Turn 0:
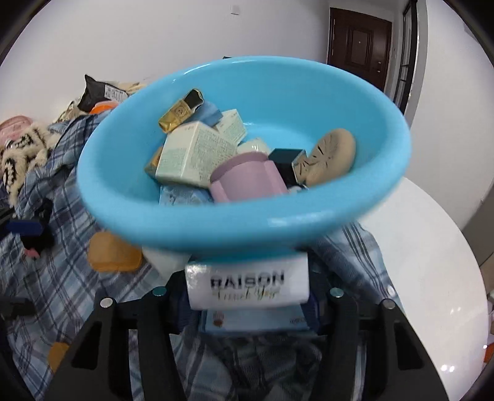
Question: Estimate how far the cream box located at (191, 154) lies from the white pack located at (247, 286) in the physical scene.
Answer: 126 mm

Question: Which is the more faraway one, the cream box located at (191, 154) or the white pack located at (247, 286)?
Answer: the cream box

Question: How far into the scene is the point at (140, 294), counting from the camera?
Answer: 145 mm

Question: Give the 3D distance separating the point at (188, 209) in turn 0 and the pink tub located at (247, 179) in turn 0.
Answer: 91 mm

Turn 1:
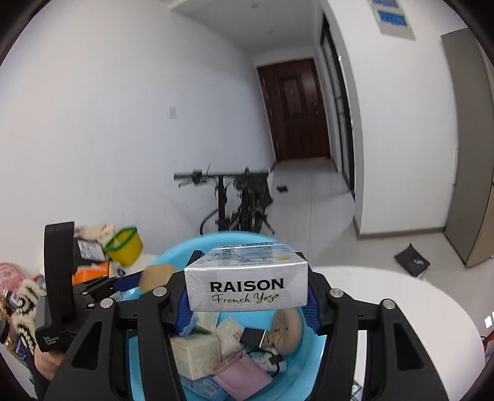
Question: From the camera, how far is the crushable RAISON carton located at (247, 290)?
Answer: 77 mm

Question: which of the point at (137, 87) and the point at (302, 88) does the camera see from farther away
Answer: the point at (302, 88)

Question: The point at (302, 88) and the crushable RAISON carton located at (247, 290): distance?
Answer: 4121 mm

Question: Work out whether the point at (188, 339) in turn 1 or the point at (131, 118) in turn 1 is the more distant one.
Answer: the point at (131, 118) in turn 1

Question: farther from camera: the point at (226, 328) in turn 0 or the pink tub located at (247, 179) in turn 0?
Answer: the pink tub located at (247, 179) in turn 0

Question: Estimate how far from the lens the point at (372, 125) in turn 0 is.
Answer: 132 mm

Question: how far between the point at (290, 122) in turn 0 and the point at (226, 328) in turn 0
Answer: 277 mm

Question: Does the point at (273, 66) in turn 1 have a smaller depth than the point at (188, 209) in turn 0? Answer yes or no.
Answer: no

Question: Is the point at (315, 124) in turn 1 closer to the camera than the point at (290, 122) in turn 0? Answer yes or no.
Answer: no

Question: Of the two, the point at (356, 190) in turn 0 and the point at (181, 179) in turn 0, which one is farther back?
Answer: the point at (181, 179) in turn 0

